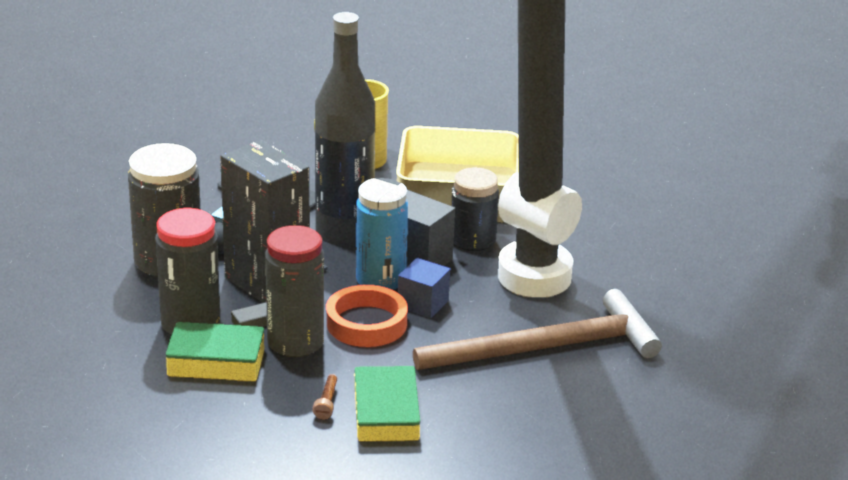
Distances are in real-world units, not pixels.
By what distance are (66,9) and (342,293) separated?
1.016 meters

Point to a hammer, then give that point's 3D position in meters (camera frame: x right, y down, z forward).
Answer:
(547, 337), at (0.144, 0.114, 1.907)

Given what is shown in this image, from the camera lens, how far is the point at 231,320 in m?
1.949

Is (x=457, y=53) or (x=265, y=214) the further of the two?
(x=457, y=53)

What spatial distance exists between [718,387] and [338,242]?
0.533 m

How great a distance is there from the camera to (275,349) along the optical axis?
1.889m

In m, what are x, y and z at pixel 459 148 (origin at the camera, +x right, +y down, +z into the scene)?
(0.050, -0.128, 2.288)

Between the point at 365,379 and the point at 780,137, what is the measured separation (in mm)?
891

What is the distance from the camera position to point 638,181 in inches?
89.74

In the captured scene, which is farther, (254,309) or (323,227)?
(323,227)

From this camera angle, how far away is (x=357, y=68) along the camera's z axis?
2013 millimetres

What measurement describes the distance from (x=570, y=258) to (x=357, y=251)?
0.870 ft

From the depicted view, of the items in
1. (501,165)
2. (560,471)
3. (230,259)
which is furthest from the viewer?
(501,165)

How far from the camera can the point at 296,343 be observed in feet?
6.151

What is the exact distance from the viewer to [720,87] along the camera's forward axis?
100.33 inches

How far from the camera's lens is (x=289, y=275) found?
1.827 meters

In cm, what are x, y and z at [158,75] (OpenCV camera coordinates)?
(-41.0, -25.4, 252.3)

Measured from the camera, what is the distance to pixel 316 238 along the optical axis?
1.843 meters

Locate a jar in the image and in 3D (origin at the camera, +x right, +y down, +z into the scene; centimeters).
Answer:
[381, 233], at (-5.1, -0.8, 196.4)
